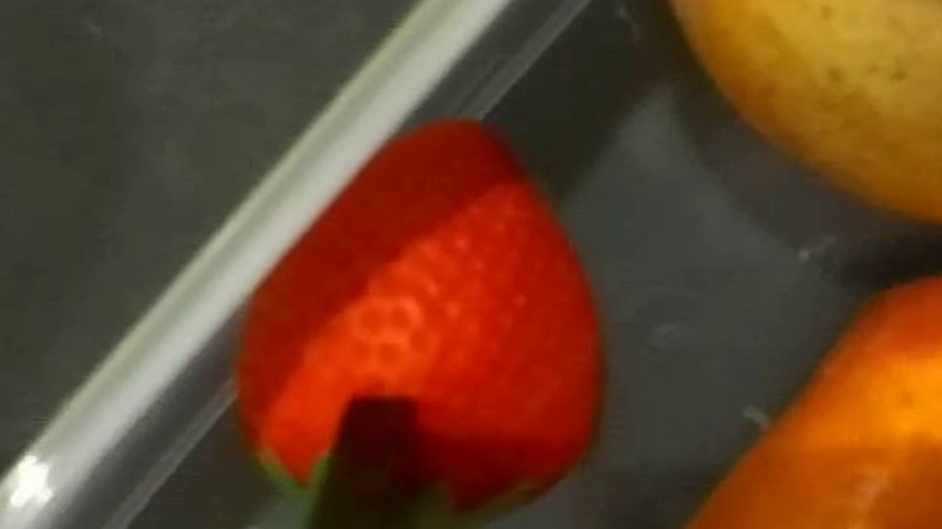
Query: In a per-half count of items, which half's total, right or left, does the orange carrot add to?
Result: right
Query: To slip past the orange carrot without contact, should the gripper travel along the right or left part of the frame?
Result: left
